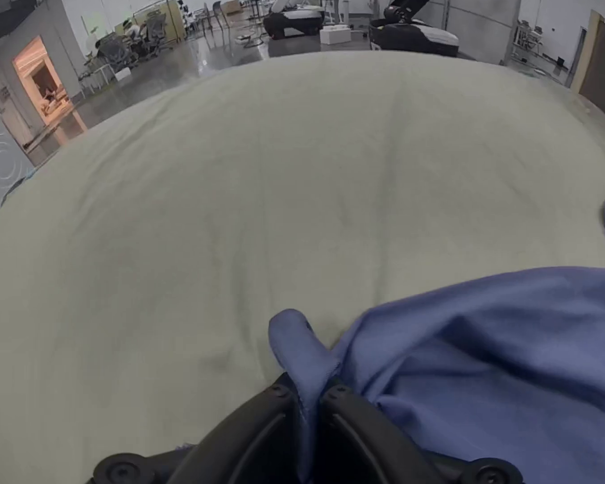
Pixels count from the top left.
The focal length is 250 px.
Which one is closer up, the point at [125, 204] or the point at [96, 333]? -> I'd say the point at [96, 333].
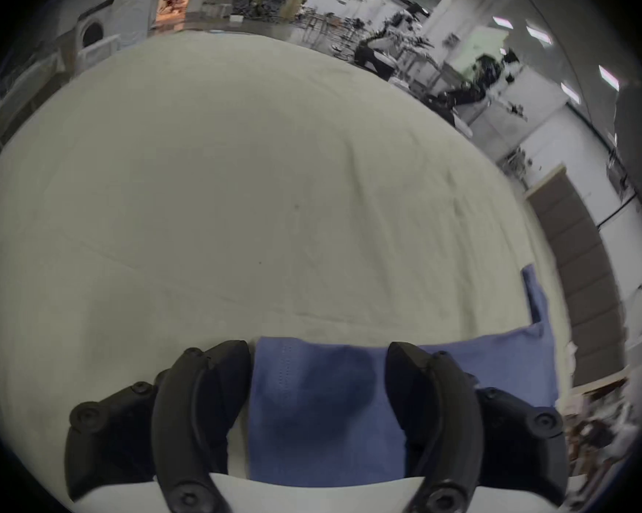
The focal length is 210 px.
Which one is closer up, the point at [437, 121] or the point at [384, 170]? -> I'd say the point at [384, 170].
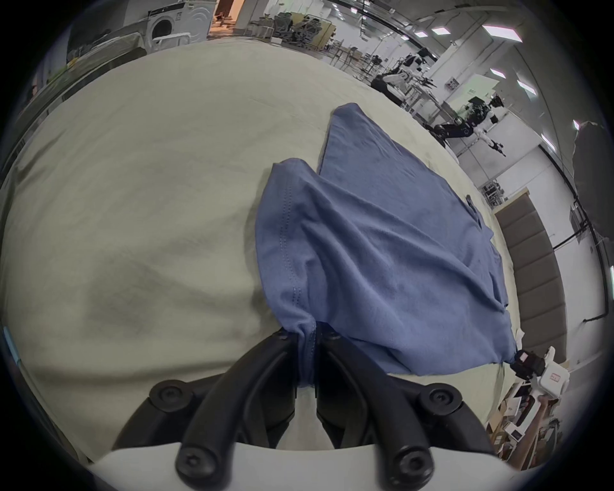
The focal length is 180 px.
Which one is closer up, the point at [243, 111] or the point at [189, 233]? -> I'd say the point at [189, 233].
